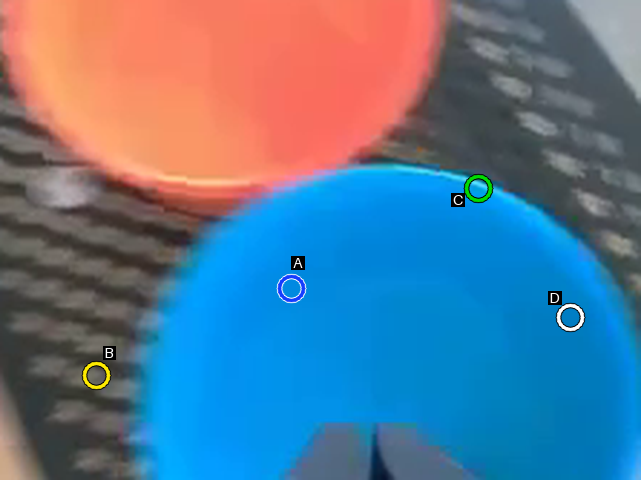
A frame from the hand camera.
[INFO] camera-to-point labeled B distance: 0.282 m
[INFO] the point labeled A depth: 0.258 m
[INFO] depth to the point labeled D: 0.247 m
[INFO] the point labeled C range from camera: 0.244 m
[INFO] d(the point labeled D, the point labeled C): 0.042 m
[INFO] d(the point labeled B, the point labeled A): 0.071 m
